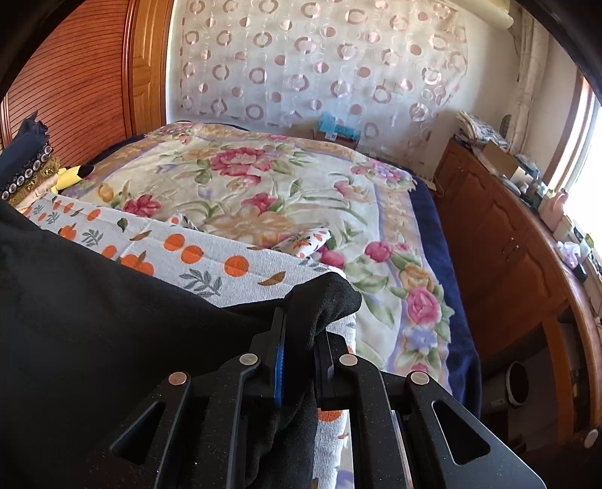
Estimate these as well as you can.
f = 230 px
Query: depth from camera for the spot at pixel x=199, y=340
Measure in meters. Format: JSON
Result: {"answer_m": 0.137}
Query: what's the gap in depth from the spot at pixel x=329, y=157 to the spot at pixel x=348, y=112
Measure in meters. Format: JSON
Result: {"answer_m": 0.453}
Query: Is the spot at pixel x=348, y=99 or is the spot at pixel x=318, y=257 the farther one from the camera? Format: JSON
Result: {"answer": "spot at pixel x=348, y=99"}
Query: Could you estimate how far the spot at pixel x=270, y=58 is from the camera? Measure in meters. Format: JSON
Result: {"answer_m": 1.215}
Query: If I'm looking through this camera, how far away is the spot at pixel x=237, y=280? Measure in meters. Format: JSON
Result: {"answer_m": 0.197}
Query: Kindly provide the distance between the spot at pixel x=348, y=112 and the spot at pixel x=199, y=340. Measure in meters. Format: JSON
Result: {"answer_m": 1.736}
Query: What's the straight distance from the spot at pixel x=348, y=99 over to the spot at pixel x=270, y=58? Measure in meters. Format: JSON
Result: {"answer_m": 0.650}
